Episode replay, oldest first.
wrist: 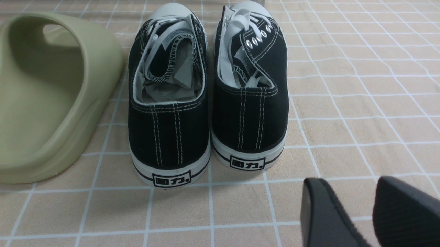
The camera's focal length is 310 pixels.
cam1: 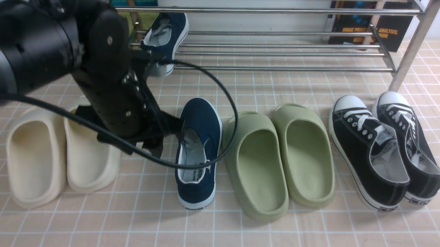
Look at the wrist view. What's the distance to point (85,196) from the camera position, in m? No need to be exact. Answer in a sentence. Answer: The depth is 0.27 metres.
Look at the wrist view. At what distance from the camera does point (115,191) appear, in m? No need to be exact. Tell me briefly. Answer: Maybe 0.27 metres.
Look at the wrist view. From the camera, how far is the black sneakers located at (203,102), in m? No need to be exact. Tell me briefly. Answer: Estimated at 0.25 metres.
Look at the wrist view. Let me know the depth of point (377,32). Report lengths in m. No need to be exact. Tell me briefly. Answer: Depth: 0.49 metres.
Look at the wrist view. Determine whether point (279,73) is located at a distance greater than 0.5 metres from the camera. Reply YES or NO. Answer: NO.
